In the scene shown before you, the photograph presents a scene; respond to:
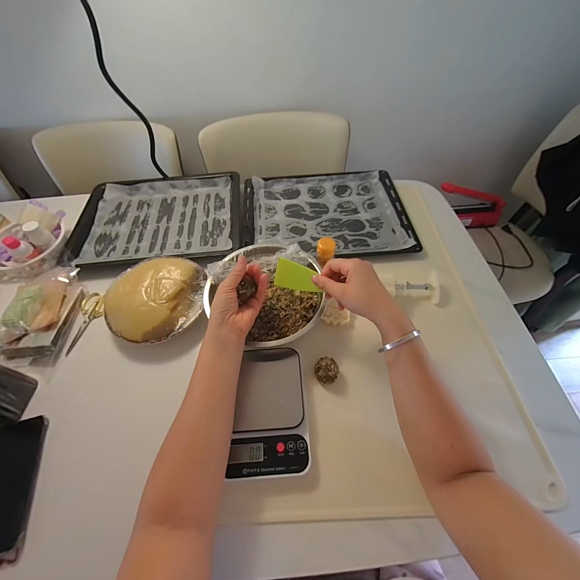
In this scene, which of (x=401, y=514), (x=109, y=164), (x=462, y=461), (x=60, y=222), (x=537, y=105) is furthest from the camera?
(x=537, y=105)

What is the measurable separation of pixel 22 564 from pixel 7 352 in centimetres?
31.8

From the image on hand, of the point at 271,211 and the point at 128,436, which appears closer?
the point at 128,436

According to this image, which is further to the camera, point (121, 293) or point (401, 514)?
point (121, 293)

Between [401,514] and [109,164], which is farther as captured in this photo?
[109,164]

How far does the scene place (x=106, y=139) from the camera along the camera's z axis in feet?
3.205

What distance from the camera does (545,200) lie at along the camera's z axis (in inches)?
36.76

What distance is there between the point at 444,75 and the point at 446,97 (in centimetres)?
8.9

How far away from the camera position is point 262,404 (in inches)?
16.17

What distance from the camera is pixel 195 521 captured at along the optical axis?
28.8 cm

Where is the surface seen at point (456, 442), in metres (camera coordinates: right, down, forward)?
(0.193, 0.177, 0.315)

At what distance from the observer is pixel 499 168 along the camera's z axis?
1228 mm

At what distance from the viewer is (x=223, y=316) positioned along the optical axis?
0.384 m

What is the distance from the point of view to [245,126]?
786mm

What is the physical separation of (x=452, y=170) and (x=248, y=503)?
1.538m

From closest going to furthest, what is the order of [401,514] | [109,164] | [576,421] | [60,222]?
[401,514]
[576,421]
[60,222]
[109,164]

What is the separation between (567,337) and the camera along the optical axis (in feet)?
3.693

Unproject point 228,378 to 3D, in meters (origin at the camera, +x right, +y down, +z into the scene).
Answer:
(-0.083, 0.120, 0.368)

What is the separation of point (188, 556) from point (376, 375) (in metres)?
0.323

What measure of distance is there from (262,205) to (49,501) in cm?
67.2

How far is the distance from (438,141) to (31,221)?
154.1 centimetres

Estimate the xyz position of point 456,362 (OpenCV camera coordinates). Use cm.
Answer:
(28.7, 12.5, 46.8)

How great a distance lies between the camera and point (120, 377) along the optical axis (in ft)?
1.711
